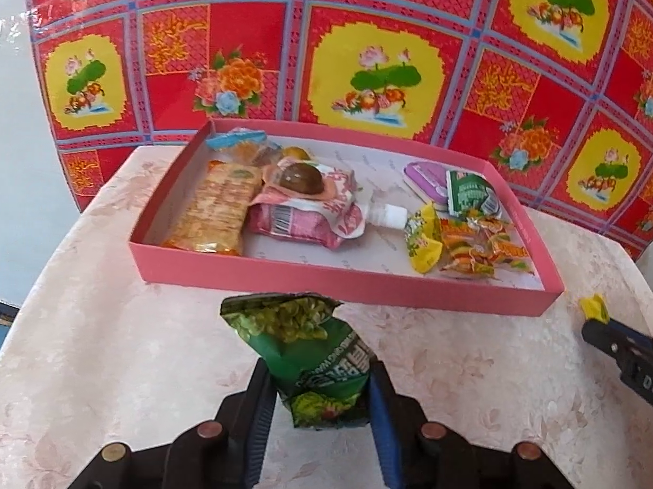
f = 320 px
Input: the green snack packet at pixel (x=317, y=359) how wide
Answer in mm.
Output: 32 mm.
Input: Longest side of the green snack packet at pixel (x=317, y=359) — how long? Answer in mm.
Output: 56 mm.
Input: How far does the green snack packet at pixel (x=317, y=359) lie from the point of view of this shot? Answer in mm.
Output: 103 mm.
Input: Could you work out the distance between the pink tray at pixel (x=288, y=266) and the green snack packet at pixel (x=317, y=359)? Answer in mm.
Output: 69 mm.
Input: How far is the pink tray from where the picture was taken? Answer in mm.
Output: 161 mm.
